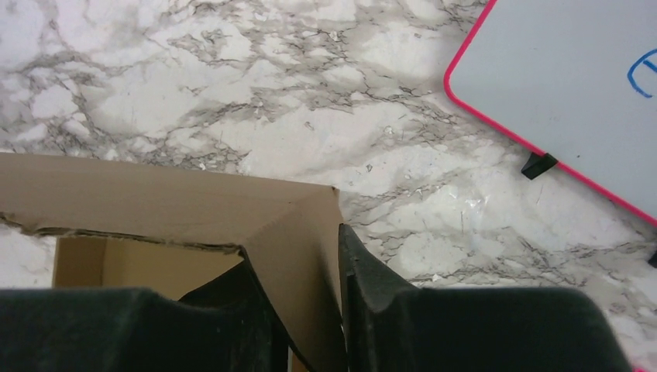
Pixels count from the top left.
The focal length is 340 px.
Q: Does the end effector need a leftward or rightward shift to align with the whiteboard seen at (551, 74)? Tell me briefly.
A: Right, that's it.
Q: Checking: how far is the whiteboard seen at (551, 74) from my camera right now? (Unit: cm) Tell me briefly.
A: Roughly 27.9cm from the viewpoint.
